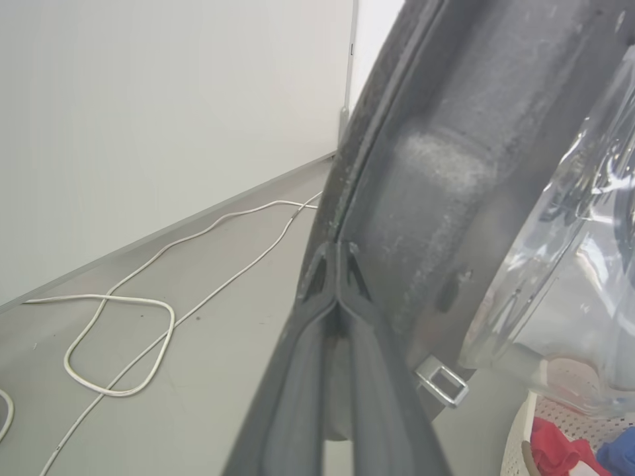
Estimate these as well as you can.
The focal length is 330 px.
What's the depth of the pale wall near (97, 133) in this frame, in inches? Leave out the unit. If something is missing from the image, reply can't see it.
27.5
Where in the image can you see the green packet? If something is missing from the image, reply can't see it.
can't see it
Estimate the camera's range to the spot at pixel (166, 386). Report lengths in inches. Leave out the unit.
25.1
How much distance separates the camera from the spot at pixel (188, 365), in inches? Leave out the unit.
26.4
